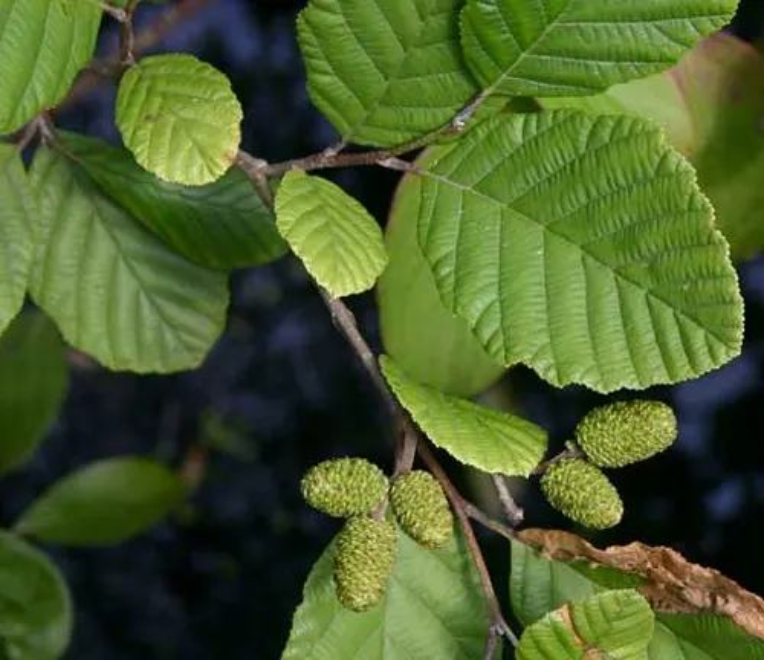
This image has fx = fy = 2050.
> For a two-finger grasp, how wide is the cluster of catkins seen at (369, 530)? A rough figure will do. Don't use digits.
one inch
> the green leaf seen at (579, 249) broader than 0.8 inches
yes
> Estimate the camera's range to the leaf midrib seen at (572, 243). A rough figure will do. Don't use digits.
fourteen inches
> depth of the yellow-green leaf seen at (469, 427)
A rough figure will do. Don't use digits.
fourteen inches
